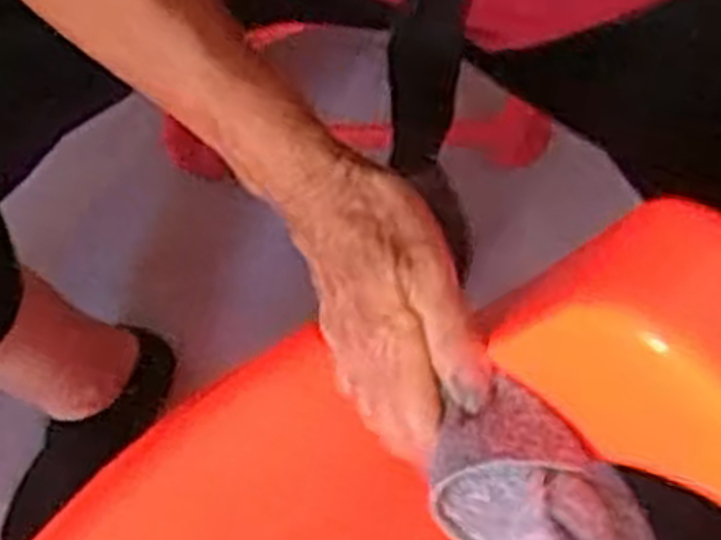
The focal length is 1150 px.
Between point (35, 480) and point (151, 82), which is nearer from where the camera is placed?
point (151, 82)

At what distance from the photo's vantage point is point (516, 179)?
87.9 cm

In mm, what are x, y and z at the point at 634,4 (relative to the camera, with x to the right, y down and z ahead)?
(115, -113, 493)

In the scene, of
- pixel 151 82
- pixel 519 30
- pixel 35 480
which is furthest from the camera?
pixel 35 480

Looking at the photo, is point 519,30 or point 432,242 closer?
point 432,242

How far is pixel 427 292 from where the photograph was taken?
43.9cm

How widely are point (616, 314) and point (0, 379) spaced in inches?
16.42

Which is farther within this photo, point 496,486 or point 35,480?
point 35,480

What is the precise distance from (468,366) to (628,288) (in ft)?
0.306

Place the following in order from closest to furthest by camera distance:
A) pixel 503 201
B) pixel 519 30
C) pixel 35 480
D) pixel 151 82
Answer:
1. pixel 151 82
2. pixel 519 30
3. pixel 35 480
4. pixel 503 201

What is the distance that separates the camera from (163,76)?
0.423 m

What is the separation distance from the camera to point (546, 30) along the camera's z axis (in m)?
0.491

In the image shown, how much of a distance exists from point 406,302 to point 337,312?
3.7cm

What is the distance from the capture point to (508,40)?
48.9 centimetres

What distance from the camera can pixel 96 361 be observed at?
0.721m

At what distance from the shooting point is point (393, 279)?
0.435 metres

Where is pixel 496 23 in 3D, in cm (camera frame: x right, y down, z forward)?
(5.6, -10.3, 48.2)

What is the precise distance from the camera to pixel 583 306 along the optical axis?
1.219 ft

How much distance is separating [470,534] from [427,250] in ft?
0.352

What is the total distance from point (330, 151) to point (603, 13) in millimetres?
141

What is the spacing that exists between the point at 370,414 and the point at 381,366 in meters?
0.037

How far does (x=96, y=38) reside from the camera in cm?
41.6

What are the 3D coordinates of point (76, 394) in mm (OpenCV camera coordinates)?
(-179, 78, 715)
